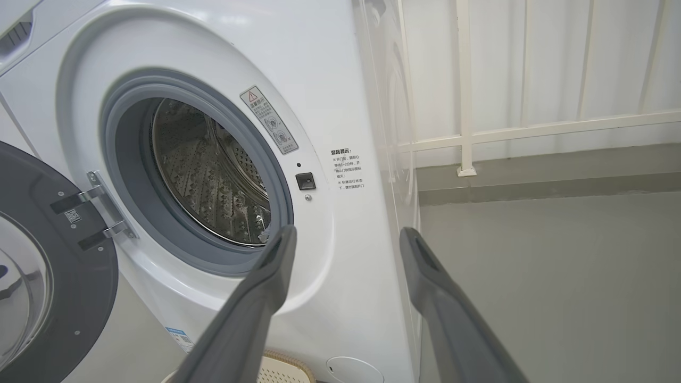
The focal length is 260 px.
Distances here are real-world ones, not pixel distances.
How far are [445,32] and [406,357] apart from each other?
0.952 m

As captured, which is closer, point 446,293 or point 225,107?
point 446,293

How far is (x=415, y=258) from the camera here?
3.38 inches

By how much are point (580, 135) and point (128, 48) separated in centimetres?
134.0

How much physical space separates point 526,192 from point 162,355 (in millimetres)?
1239

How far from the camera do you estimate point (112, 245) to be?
0.456 metres

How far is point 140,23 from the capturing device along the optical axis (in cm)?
27.7

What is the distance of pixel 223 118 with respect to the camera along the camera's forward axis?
0.302 meters

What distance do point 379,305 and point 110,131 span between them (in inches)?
17.98

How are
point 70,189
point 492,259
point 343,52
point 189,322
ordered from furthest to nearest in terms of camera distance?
point 492,259 > point 189,322 > point 70,189 > point 343,52

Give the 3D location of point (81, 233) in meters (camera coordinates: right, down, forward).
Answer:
(-0.421, 0.068, 0.414)

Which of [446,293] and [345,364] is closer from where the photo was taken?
[446,293]

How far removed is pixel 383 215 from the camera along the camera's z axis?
0.943 ft

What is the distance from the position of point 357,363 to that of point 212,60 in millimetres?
487

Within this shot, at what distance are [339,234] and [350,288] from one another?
0.089 meters

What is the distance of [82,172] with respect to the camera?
428 millimetres

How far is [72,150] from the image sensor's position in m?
0.408

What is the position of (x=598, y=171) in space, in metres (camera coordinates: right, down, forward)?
(0.898, -0.071, 0.868)

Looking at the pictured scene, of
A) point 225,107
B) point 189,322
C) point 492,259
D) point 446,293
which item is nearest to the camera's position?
point 446,293

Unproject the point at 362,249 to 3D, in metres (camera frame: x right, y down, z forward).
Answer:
(0.028, 0.070, 0.317)

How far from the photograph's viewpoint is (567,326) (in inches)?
20.35

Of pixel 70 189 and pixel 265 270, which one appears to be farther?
pixel 70 189

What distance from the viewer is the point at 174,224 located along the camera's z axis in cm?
48.5
